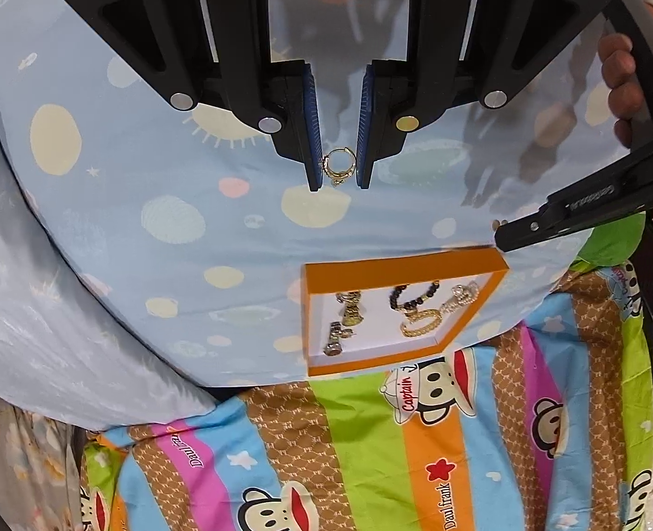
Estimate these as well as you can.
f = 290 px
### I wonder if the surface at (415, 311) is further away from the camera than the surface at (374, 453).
No.

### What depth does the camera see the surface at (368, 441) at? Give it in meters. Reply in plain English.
Seen from the camera, the surface at (368, 441) lies at a depth of 0.513 metres.

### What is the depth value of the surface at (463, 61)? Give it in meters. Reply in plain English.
From the viewpoint of this photo, the surface at (463, 61) is 0.059 metres away.

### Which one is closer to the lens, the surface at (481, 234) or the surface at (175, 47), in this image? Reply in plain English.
Of the surface at (481, 234) and the surface at (175, 47), the camera is closer to the surface at (175, 47).

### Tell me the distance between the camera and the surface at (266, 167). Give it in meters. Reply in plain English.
The picture puts the surface at (266, 167) at a depth of 0.170 metres.

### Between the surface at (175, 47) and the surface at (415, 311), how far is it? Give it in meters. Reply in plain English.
The estimated distance from the surface at (175, 47) to the surface at (415, 311) is 0.349 metres.

